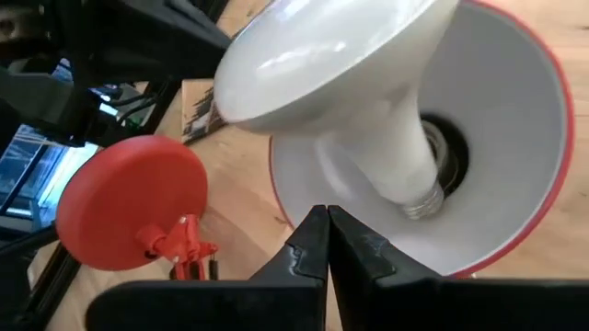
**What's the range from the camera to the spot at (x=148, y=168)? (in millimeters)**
Approximately 290 millimeters.

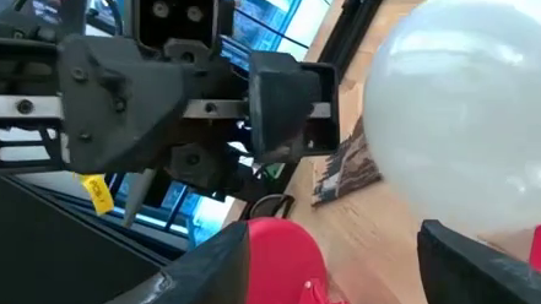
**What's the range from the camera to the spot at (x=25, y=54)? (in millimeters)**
Approximately 181 millimeters.

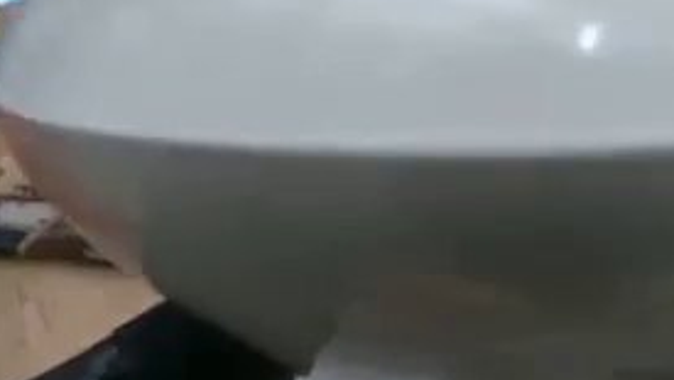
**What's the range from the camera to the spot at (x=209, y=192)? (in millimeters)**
Approximately 62 millimeters.

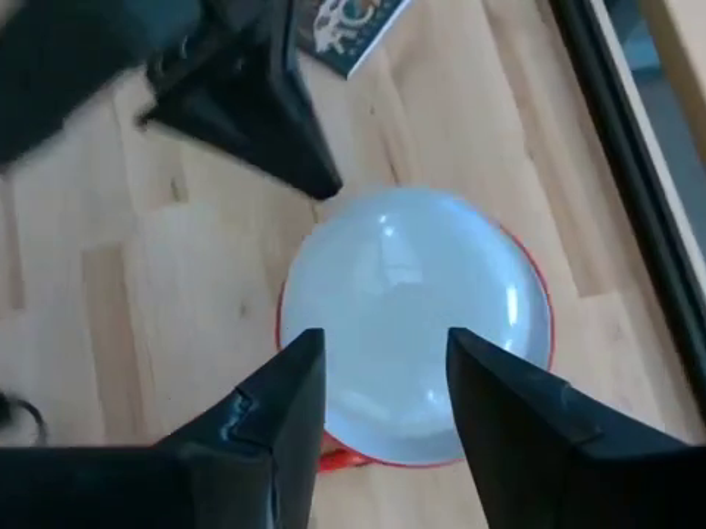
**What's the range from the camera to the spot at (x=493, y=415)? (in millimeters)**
Approximately 80 millimeters.

